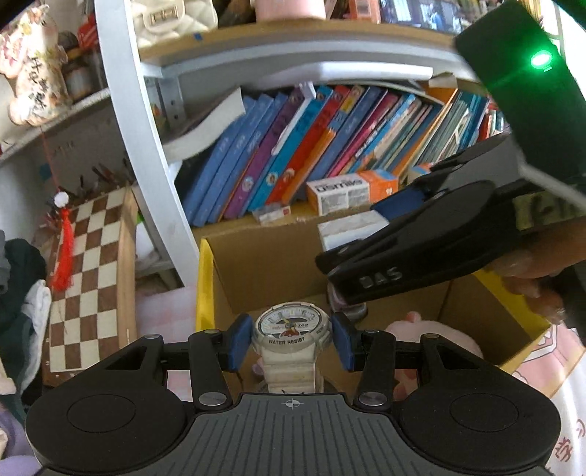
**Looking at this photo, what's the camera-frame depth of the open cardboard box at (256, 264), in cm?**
29 cm

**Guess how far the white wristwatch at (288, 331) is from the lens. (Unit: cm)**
13 cm

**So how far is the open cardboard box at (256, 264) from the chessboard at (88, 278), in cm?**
22 cm

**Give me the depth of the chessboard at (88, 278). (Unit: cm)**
27 cm

